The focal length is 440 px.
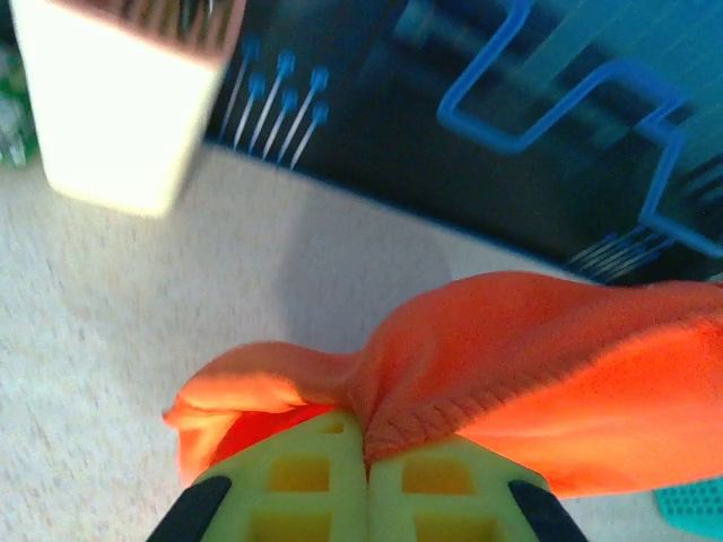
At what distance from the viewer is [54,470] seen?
0.312 metres

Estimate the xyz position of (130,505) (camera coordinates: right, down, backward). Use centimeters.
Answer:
(-17.2, 17.5, -32.4)

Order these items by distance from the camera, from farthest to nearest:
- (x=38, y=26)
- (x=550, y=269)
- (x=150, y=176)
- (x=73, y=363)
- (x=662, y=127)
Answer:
(x=550, y=269) → (x=662, y=127) → (x=150, y=176) → (x=73, y=363) → (x=38, y=26)

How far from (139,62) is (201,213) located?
0.641ft

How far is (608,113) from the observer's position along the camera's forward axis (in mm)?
490

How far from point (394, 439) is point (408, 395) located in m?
0.013

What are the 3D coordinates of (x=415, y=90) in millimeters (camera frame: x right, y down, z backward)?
(57, -191, -467)

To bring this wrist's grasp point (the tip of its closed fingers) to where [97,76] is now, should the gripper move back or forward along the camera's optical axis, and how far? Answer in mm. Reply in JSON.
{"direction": "forward", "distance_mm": 200}

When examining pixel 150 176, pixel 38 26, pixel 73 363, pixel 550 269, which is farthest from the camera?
pixel 550 269

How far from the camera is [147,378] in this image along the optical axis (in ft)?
1.205

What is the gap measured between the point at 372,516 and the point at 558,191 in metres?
0.623

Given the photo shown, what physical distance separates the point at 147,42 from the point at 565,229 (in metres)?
0.606

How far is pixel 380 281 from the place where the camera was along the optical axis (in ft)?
1.763

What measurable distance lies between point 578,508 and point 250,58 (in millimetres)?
633

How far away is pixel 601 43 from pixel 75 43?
1.456 feet

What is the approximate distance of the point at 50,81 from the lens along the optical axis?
298 millimetres

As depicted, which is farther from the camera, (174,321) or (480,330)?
(174,321)

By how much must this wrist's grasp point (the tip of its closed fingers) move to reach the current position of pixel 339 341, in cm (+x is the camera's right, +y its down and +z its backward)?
(-2.5, 4.2, -37.9)

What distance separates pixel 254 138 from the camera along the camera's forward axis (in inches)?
20.58

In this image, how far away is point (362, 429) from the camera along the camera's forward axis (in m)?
0.078

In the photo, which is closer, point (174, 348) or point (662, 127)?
point (174, 348)

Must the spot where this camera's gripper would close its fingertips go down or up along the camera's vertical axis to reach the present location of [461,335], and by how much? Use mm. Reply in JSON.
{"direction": "up", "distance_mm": 19}

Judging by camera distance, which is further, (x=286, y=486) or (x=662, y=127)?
(x=662, y=127)

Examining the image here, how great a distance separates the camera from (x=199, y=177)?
1.573ft

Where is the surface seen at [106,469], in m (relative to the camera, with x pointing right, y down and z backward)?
(-0.191, 0.149, -0.327)

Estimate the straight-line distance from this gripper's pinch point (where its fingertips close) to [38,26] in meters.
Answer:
0.318

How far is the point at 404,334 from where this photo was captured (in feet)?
0.342
